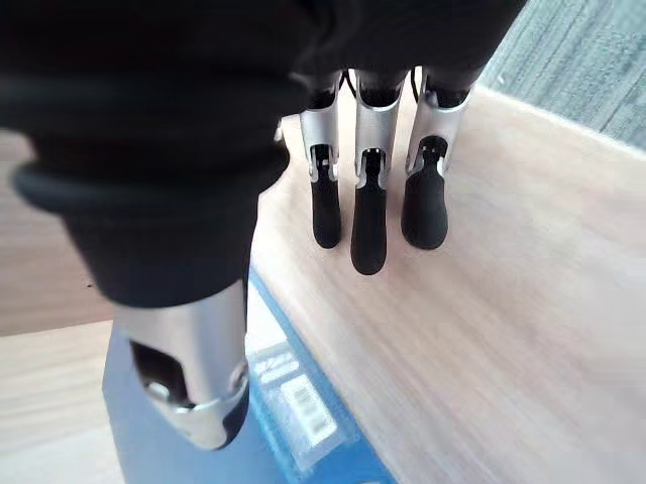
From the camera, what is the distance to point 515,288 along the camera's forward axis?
0.094 metres

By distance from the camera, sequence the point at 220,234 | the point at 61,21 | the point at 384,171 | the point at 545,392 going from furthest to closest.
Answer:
the point at 384,171, the point at 545,392, the point at 220,234, the point at 61,21

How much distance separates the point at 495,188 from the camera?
10.2 cm

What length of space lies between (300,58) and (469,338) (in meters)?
0.091

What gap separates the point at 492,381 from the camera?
0.309 feet

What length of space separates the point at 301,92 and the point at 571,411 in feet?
0.329

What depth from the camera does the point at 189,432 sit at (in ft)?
0.271

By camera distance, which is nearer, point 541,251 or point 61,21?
point 61,21

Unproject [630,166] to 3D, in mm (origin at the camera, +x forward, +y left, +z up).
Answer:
(79, -81, 23)

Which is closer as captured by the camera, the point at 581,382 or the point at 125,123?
the point at 125,123

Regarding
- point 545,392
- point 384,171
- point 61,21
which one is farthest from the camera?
point 384,171

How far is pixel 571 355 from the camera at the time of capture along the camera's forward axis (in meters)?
0.083

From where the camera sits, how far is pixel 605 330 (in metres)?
0.079

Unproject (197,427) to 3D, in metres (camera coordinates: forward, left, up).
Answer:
(0.081, 0.028, -0.043)

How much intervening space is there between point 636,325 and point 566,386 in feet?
0.072

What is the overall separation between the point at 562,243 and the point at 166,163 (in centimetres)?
9.9

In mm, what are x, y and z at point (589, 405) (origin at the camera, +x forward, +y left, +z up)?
(79, -70, -37)

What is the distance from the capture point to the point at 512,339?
9.2cm

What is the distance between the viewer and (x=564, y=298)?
0.085 m

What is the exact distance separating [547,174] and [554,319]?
0.134 feet

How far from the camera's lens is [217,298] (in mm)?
71

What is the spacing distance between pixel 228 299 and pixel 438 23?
0.072 m

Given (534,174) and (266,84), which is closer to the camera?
(266,84)
